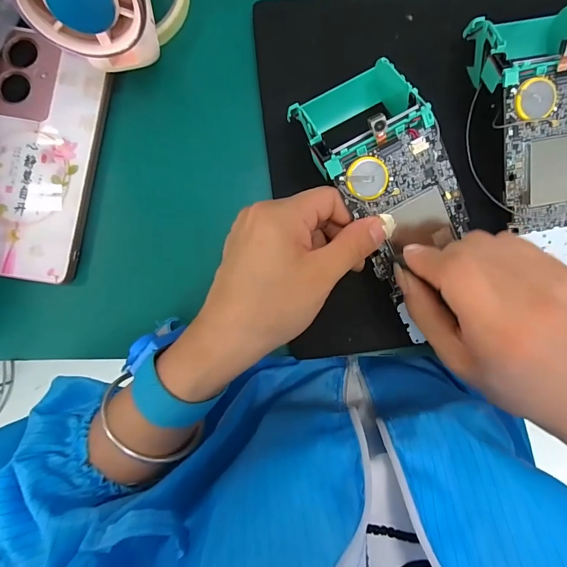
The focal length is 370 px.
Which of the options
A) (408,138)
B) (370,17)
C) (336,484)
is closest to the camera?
(336,484)

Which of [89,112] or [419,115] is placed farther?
[89,112]

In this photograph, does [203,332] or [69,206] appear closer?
[203,332]

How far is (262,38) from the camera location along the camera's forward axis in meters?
0.235

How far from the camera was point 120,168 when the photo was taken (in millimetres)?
258

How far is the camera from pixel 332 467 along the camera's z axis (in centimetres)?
18.0

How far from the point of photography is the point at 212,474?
22.7 cm

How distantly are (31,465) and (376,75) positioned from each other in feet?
0.955

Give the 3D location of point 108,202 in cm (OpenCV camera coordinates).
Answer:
(-12.0, -5.9, 25.8)

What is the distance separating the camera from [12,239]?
24.5 centimetres

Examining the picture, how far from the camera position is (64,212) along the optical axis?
9.61 inches

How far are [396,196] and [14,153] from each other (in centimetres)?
24.4

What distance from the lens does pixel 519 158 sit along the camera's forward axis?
0.206 meters

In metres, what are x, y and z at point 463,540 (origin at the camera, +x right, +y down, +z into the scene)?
(0.077, 0.107, 0.162)

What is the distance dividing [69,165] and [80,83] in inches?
2.18

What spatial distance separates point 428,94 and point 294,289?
0.170 meters

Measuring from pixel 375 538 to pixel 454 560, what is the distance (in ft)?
0.104

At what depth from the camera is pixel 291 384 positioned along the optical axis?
0.317 m

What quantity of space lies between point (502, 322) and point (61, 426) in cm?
23.6

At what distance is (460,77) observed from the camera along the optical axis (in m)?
0.231

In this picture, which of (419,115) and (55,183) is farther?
(55,183)

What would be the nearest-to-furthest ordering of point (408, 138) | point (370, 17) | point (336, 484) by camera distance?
point (336, 484)
point (408, 138)
point (370, 17)

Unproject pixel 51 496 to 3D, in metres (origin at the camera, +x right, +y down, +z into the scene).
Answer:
(-0.111, 0.100, 0.198)
